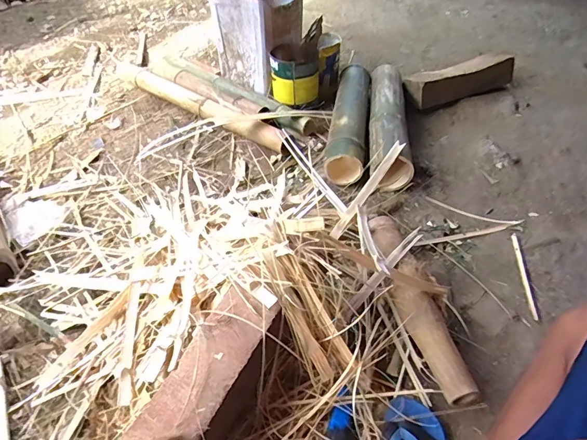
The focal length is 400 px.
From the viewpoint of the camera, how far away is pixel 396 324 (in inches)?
34.45

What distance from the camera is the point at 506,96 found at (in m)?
1.604

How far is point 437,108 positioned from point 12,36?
92.98 inches

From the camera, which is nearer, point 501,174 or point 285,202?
point 285,202

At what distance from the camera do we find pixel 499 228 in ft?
3.573

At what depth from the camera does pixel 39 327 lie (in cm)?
85.4

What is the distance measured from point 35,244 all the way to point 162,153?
1.569 ft

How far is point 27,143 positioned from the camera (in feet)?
4.970

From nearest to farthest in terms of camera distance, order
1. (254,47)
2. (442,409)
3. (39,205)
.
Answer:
(442,409) < (39,205) < (254,47)

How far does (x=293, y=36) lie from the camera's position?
154.5 cm

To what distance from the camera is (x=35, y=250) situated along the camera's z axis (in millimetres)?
1051

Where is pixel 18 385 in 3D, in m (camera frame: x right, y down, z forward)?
(-0.551, 0.333, 0.807)

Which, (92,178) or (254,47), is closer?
(92,178)

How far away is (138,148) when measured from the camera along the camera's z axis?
1.370 metres

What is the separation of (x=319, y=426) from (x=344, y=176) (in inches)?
26.82

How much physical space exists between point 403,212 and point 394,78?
2.131 ft

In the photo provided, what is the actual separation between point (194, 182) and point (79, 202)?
0.346m

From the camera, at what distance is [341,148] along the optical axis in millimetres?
1144

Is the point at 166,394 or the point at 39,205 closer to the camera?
the point at 166,394

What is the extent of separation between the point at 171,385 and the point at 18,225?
78.6cm

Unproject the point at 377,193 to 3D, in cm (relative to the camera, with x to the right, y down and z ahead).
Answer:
(24.9, -7.8, 119.3)

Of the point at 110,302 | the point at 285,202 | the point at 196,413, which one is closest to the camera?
the point at 196,413

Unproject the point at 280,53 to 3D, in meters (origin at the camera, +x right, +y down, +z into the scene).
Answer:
(-0.049, -0.620, 1.494)
